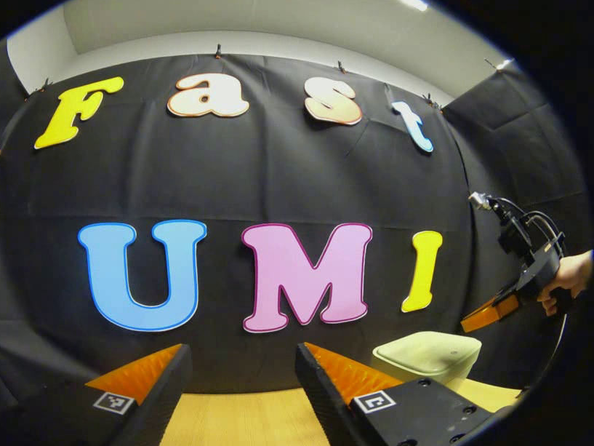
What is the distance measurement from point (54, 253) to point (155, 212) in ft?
1.126

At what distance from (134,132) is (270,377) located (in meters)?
0.882

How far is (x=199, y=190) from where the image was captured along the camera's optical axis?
1.702ft

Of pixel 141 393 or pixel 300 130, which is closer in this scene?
pixel 141 393

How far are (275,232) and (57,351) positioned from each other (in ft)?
2.564

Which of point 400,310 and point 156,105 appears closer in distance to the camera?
point 156,105

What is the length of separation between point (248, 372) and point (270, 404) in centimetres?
14.1

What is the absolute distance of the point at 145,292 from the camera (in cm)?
44.3

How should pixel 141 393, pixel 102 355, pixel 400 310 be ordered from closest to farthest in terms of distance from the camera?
pixel 141 393 → pixel 102 355 → pixel 400 310

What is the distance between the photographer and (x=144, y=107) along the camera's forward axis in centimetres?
50.2

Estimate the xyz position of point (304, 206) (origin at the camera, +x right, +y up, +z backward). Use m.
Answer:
(0.019, 0.046, -0.591)

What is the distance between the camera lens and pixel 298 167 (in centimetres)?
60.2

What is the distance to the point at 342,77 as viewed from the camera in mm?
712

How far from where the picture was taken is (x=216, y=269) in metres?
0.509

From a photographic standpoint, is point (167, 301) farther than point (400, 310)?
No

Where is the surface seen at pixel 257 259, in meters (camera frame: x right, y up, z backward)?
(-0.093, -0.097, -0.537)

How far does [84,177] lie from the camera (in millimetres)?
417

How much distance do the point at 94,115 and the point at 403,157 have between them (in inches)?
39.91

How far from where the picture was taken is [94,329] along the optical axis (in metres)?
0.380

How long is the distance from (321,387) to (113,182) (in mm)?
627

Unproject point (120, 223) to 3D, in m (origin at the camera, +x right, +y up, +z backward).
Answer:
(-0.414, 0.009, -0.437)

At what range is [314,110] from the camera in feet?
2.125

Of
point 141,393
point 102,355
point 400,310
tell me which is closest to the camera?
point 141,393
